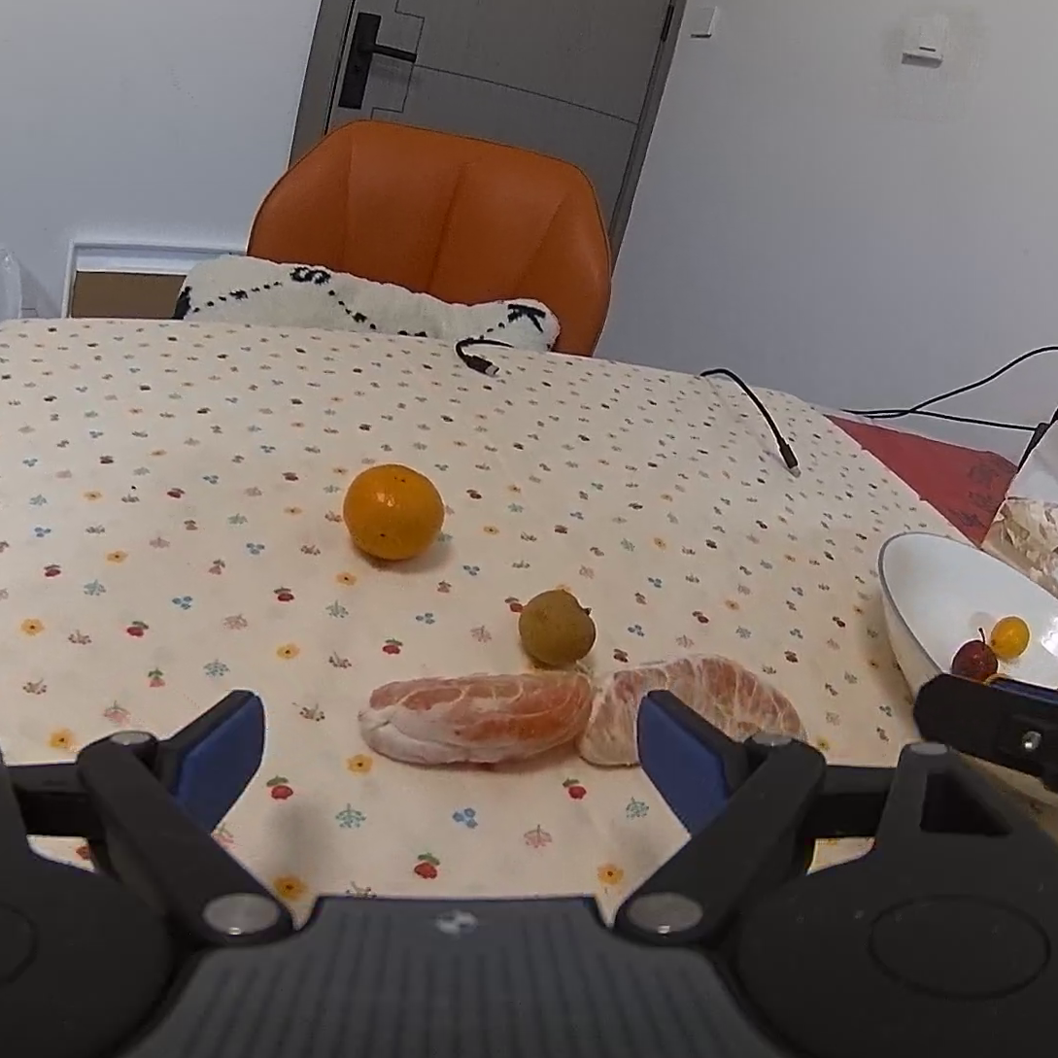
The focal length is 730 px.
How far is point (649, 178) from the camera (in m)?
1.659
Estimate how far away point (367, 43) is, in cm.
134.7
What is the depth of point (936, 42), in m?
0.810
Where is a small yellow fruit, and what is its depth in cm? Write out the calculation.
Pixel: (394, 510)
Opposite edges: (347, 490), (435, 535)
Span in the image = sqrt((435 - 347)^2 + (535 - 490)^2) = 99 px
True span ≈ 3.9 cm
Depth = focal length * true span / span in the image = 730 * 3.9 / 99 = 28.8 cm
